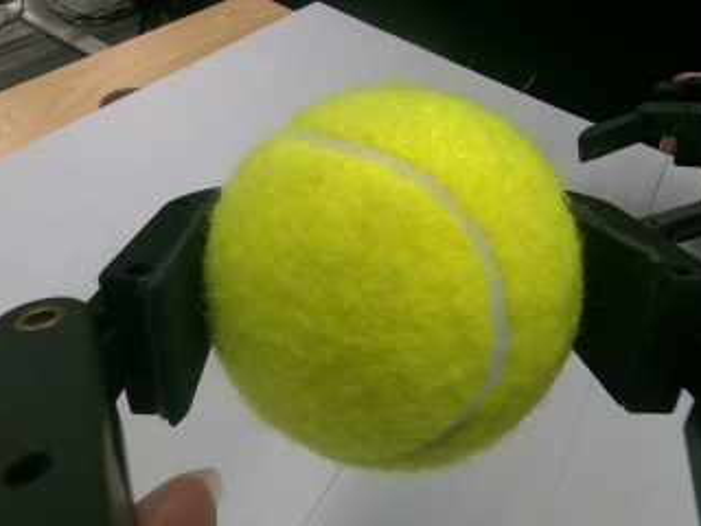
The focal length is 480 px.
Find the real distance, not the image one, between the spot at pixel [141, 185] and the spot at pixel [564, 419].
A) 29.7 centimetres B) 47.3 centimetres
A
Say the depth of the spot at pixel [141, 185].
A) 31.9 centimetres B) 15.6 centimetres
A
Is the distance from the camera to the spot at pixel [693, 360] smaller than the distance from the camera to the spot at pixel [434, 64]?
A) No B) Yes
B
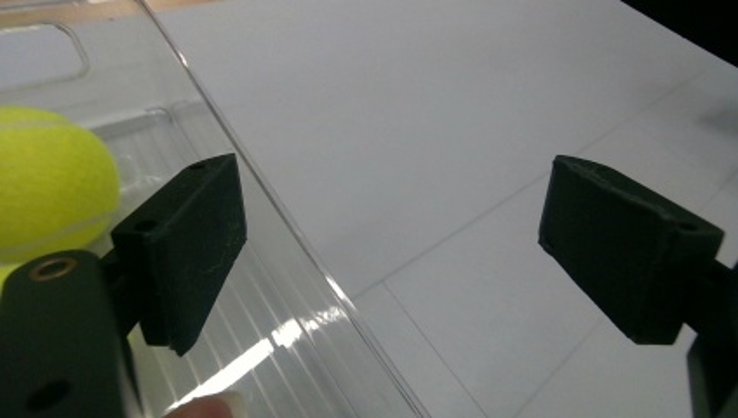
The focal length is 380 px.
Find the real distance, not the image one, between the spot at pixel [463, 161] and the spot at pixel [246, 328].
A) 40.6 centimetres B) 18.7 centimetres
B
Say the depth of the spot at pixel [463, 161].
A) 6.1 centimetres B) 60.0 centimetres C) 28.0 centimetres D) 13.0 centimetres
C
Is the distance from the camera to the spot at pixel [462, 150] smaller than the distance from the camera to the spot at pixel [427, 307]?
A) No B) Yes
A
